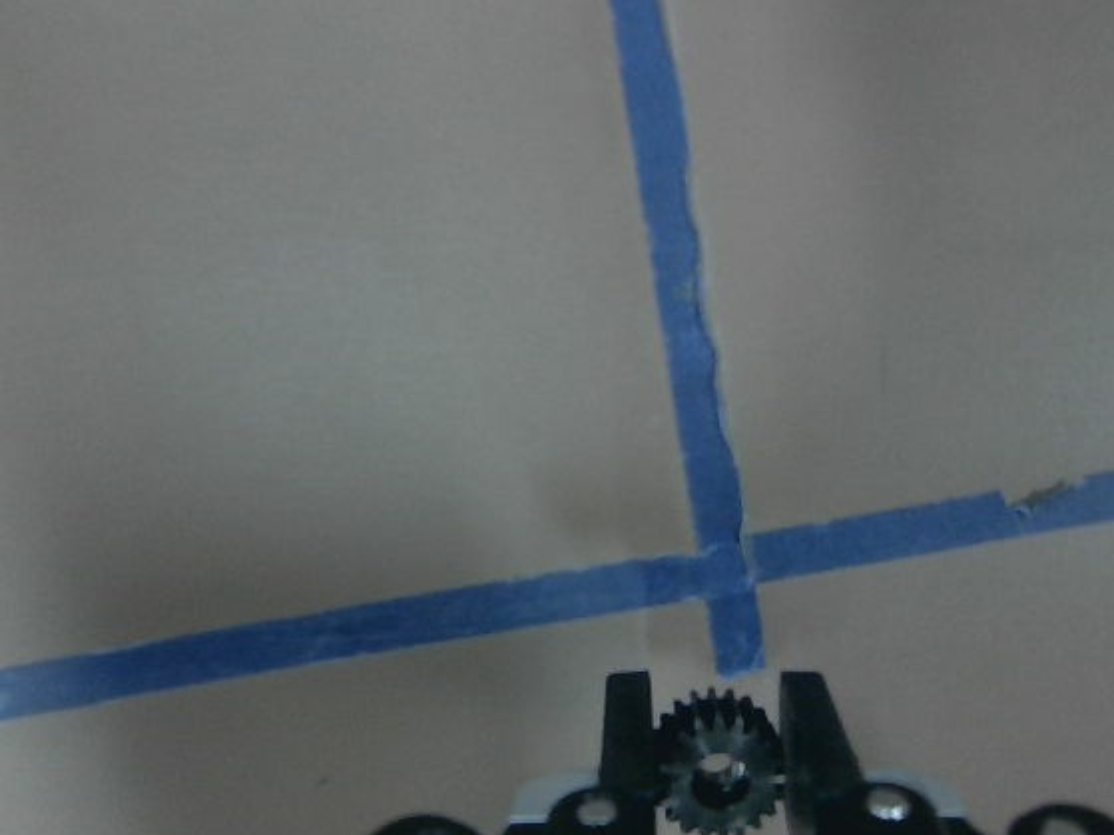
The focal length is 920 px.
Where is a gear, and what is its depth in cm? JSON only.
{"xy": [720, 752], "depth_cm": 13.4}
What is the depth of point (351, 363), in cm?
16.6
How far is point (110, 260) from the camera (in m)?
0.161
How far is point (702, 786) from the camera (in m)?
0.123
